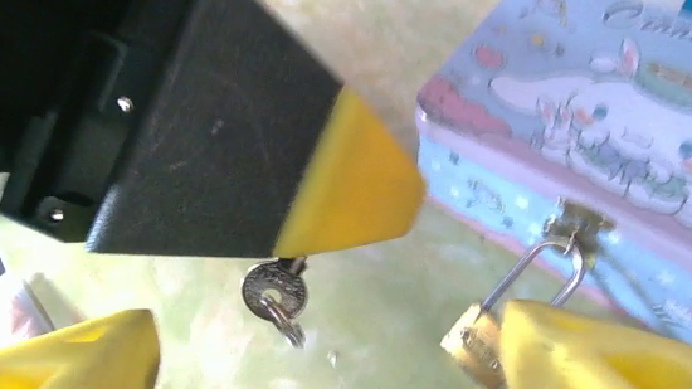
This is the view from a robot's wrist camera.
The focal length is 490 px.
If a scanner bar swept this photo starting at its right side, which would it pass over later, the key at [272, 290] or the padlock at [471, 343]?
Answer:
the key
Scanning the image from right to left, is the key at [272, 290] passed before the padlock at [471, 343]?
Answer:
no
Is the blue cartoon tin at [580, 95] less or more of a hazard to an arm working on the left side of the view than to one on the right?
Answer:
less
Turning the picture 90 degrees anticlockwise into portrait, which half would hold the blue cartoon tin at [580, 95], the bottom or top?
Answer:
top
